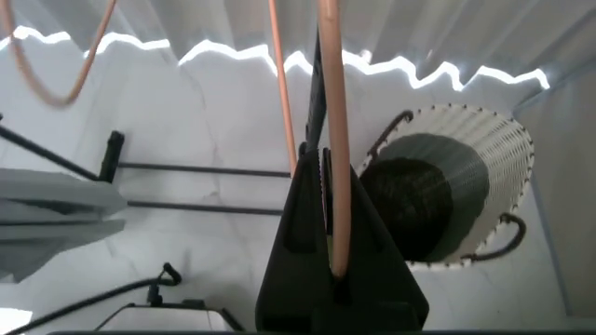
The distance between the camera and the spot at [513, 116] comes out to 1.24 m.
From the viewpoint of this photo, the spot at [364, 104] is 1.24 m away.
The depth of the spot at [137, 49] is 1.29 m.
